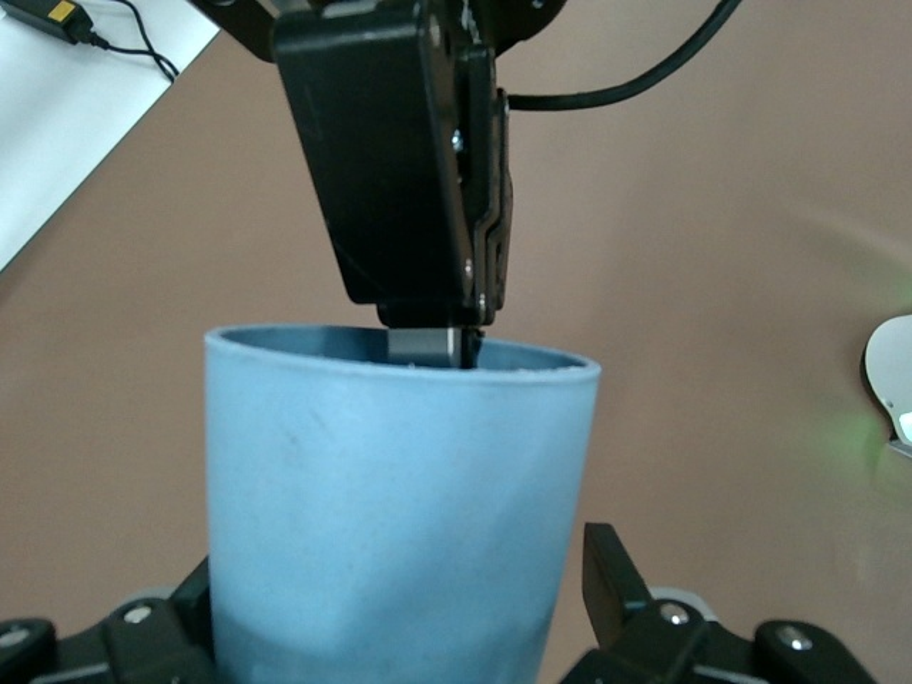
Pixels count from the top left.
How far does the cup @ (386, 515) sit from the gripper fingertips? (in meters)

Around 0.082 m to the cup @ (386, 515).

